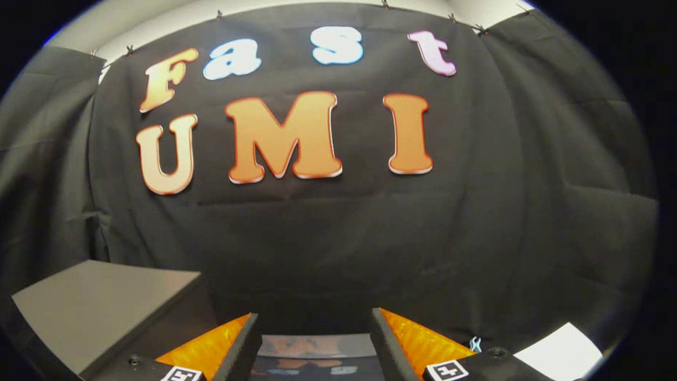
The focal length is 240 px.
How far is the surface at x=328, y=165 from where the picture was taken? Roughly is fine. Reply in plain English.
Along the camera's viewing axis, the surface at x=328, y=165 is 79 cm out.
Depth to the surface at x=247, y=115, please. Roughly is fine. Reply in plain English.
Relative to the camera, the surface at x=247, y=115 sits at a depth of 76 cm.
Which is closer: the surface at x=453, y=130, the surface at x=138, y=311? Reply in plain English.
The nearer to the camera, of the surface at x=453, y=130 and the surface at x=138, y=311, is the surface at x=138, y=311.
How far is the surface at x=165, y=235 away from the surface at x=353, y=87? Roughly is fine. Reply in plain English.
A straight line from the surface at x=165, y=235 to the surface at x=353, y=87 would be 100 cm long.
Please tell me whether the surface at x=167, y=371 or the surface at x=165, y=235 is farther from the camera. Reply in plain English.
Seen from the camera, of the surface at x=167, y=371 and the surface at x=165, y=235 the further one is the surface at x=165, y=235.
The surface at x=353, y=87: more than 40 cm from the lens or not? Yes or no?
Yes.
Next, the distance between the surface at x=453, y=130 and the surface at x=138, y=311. Roughly is fine. Reply in plain English.
The distance from the surface at x=453, y=130 to the surface at x=138, y=311 is 104 cm.
